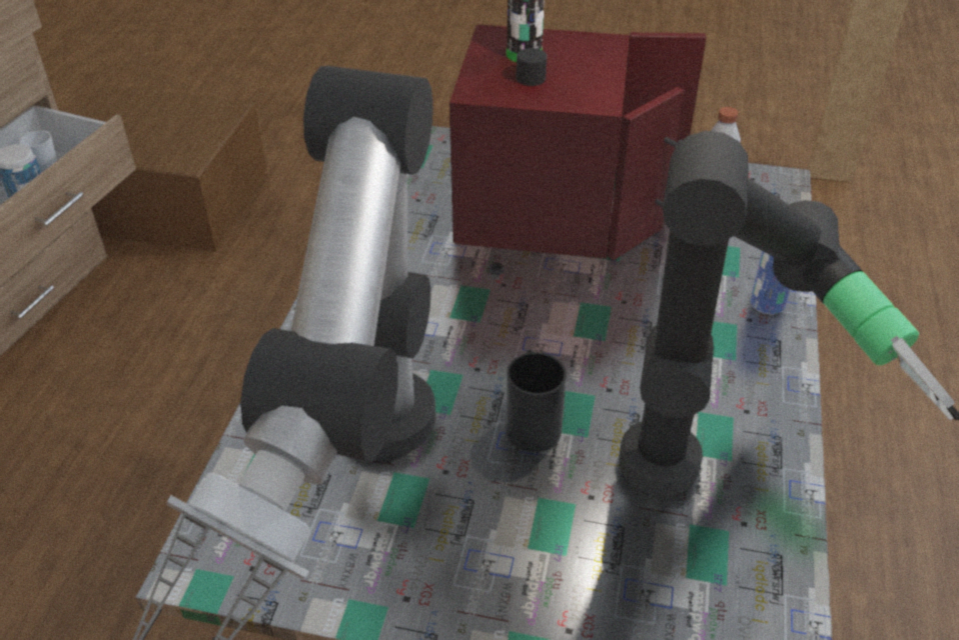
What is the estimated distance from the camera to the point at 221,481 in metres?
0.809

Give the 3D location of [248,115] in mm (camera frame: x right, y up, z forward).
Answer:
(-626, 553, 2656)

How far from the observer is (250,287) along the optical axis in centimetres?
248.2

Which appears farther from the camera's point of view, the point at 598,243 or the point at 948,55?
the point at 948,55

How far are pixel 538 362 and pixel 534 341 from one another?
16.5 cm

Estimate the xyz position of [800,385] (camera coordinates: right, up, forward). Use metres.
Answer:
(0.446, -0.091, 1.362)

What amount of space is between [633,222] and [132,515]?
116.9 cm

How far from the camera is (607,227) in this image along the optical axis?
152.4 centimetres

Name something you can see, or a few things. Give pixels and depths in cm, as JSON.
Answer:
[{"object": "cylinder", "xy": [531, 66], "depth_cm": 143.1}]

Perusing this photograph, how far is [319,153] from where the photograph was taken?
1.034m

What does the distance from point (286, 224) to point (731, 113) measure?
1.444 metres

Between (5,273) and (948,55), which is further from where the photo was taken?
(948,55)

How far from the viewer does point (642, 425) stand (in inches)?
47.40

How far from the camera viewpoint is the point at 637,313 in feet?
4.828

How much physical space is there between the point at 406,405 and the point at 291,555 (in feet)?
1.517

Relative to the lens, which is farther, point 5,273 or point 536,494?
point 5,273

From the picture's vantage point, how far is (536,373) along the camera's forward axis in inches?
50.35

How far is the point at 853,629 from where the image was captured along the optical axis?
1.784m
